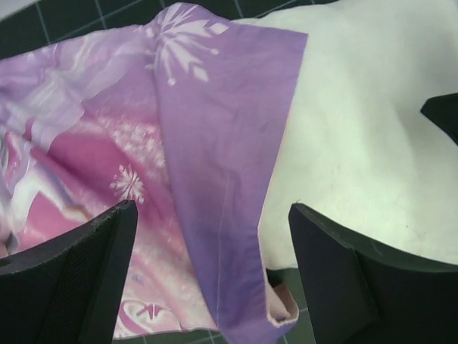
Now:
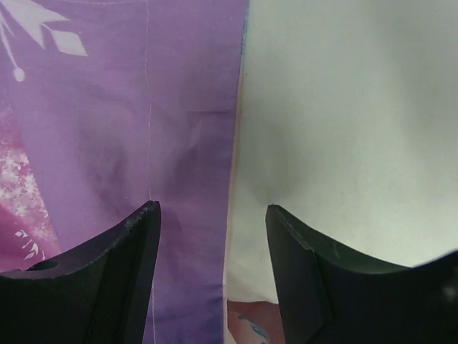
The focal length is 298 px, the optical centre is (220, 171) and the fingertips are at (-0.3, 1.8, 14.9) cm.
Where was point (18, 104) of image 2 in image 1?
[165, 95]
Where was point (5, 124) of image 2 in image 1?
[137, 109]
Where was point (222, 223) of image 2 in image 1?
[267, 183]
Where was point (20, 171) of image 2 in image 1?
[145, 136]
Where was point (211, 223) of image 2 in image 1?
[259, 183]
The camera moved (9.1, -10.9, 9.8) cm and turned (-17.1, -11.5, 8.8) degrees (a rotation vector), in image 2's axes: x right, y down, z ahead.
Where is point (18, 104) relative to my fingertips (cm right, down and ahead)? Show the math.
Same point in image 1: (165, 95)
Lens distortion: small
Corrected for the turn = (165, 95) rotated by (17.1, 11.5, -8.8) degrees = (203, -2)
Disparity in x = 203 - 18 = 185 px
Pixels from centre = 203 - 220 = -17 px
Depth = (focal length * move right - pixels from centre * move ahead) / disparity = (298 * 9.1 - (-17) * 9.8) / 185 = (2711.8 - (-166.6)) / 185 = 2878.4 / 185 = 15.6 cm
Right of the camera ≈ -10.7 cm
Down from the camera ≈ -3.6 cm
From the fingertips = (right, down, depth) - fingertips = (-10.7, -3.6, 15.6) - (-0.3, 1.8, 14.9) = (-10.4, -5.4, 0.7) cm
Would the fingertips close on that exact spot? no
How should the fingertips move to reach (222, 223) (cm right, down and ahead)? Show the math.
Same point in image 1: (267, 183)
Lens distortion: small
Corrected for the turn = (267, 183) rotated by (17.1, 11.5, -8.8) degrees = (329, 77)
Disparity in y = 77 - 223 = -146 px
Pixels from centre = 77 - 171 = -94 px
Depth = (focal length * move down - pixels from centre * move ahead) / disparity = (298 * (-10.9) - (-94) * 9.8) / (-146) = (-3248.2 - (-921.2)) / (-146) = -2327 / (-146) = 15.9 cm
Right of the camera = (x - centre x) * depth / focal length = (222 - 220) * 15.9 / 298 = 0.1 cm
Down from the camera = (y - centre y) * depth / focal length = (223 - 171) * 15.9 / 298 = 2.8 cm
From the fingertips = (right, down, depth) - fingertips = (0.1, 2.8, 15.9) - (-0.3, 1.8, 14.9) = (0.4, 1.0, 1.0) cm
Would the fingertips close on that exact spot? maybe
